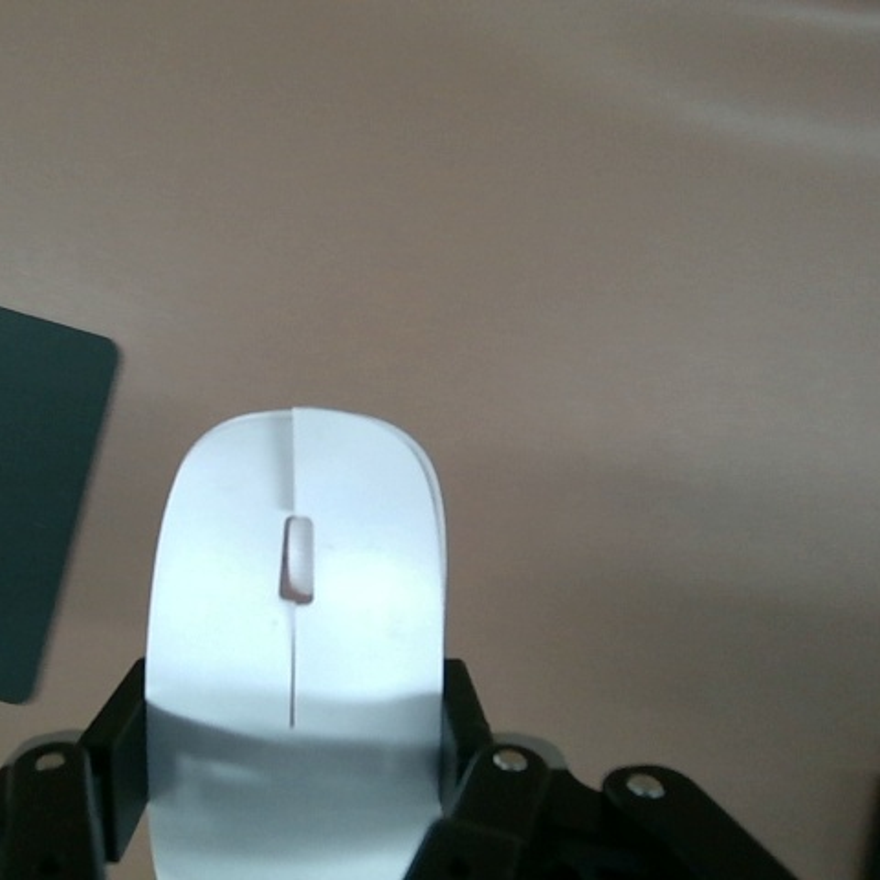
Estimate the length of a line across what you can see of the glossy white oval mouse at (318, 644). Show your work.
Actual span: about 5.4 cm
Edge pixels: (147, 644), (442, 644)
Apparent span = 442 - 147 = 295 px
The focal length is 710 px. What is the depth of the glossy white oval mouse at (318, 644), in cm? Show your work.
Distance from the camera = focal length * actual span / apparent span = 710 * 5.4 / 295 = 13.0 cm
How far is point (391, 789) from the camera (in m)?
0.128
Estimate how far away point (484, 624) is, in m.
0.377
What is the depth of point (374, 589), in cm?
12.8
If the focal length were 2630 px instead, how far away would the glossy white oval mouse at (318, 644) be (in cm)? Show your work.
Distance from the camera = focal length * actual span / apparent span = 2630 * 5.4 / 295 = 48.1 cm
